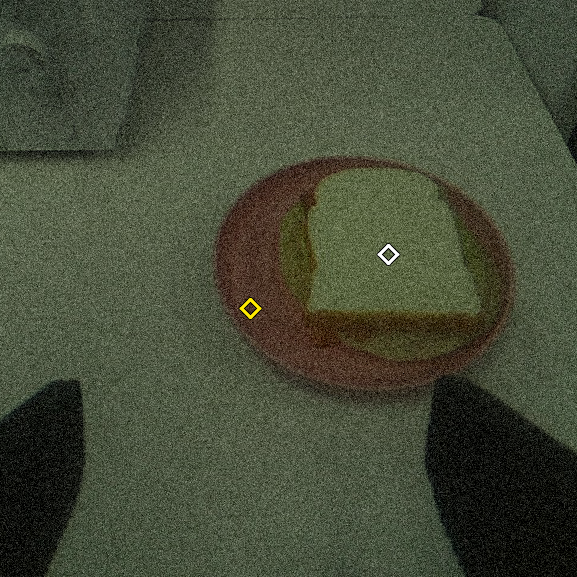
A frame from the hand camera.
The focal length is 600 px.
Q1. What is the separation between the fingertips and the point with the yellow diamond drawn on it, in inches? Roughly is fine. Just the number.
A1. 12

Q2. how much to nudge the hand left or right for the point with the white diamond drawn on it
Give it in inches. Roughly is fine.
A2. right: 4

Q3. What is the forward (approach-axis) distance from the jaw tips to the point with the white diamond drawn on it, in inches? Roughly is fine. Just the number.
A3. 11

